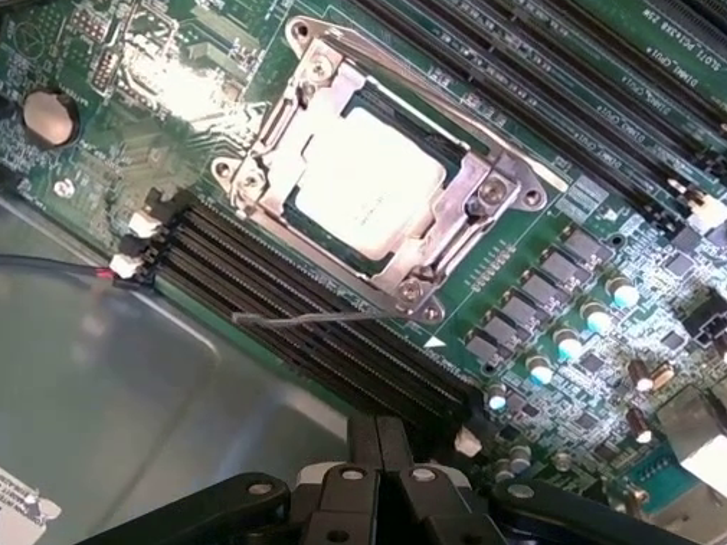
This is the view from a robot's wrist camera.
In this image, the depth of point [648, 465] is roughly 23 cm.
In the real scene, point [403, 380] and point [648, 465] are separated by 10 cm, point to point.
From the camera's viewpoint, the closer of point [403, 380] and point [645, 85] is point [645, 85].
Measured in 3D, the distance from point [645, 85] to point [628, 13] is 2 cm.
